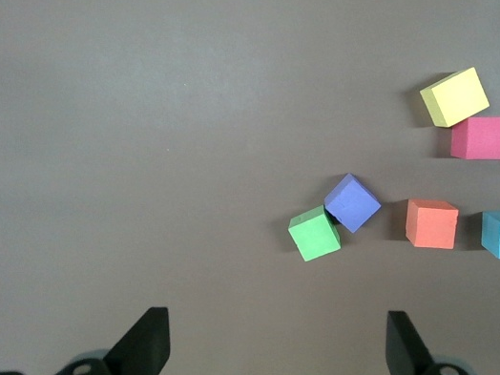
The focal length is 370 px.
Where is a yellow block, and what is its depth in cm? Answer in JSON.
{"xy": [456, 96], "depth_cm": 51.4}
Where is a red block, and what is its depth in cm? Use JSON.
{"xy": [482, 138], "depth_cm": 52.5}
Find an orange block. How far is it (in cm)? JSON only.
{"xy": [432, 223], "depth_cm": 55.1}
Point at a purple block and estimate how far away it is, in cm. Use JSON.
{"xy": [353, 201], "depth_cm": 54.7}
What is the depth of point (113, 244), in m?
0.635
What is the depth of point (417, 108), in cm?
57.6
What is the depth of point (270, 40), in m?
0.561
